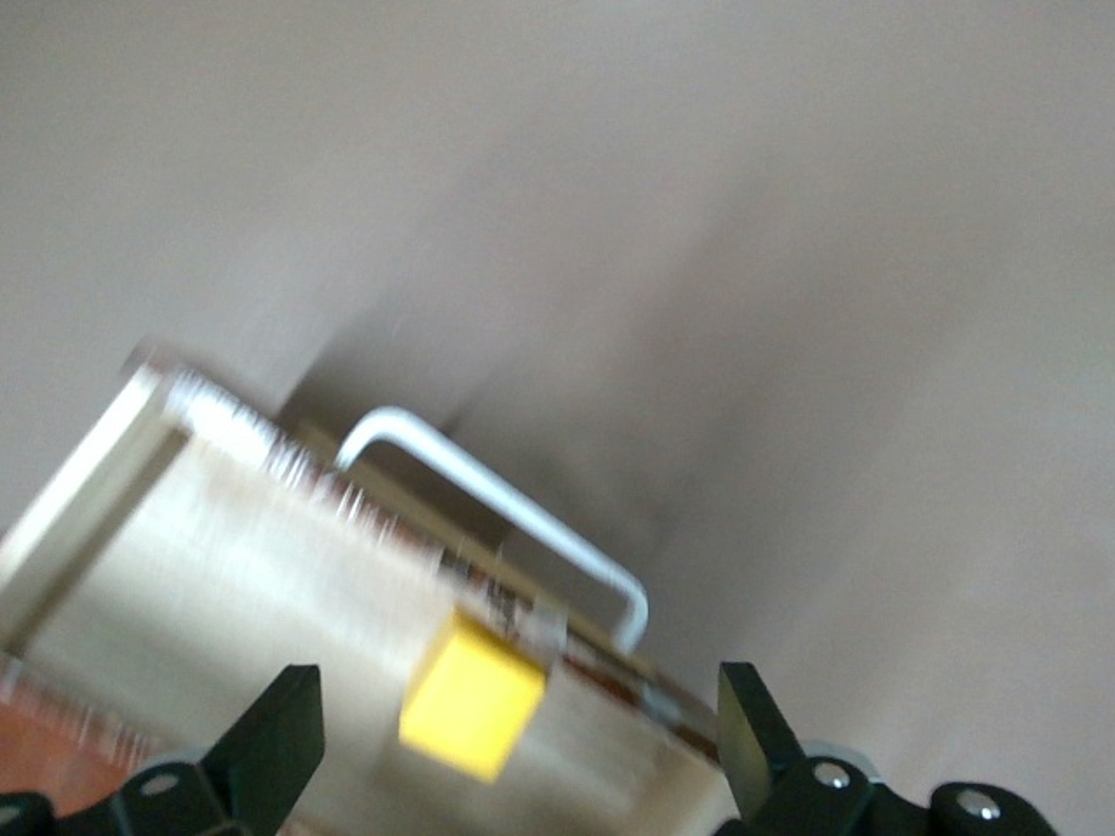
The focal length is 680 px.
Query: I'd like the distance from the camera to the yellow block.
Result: 29.0 centimeters.
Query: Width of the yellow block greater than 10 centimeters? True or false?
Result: False.
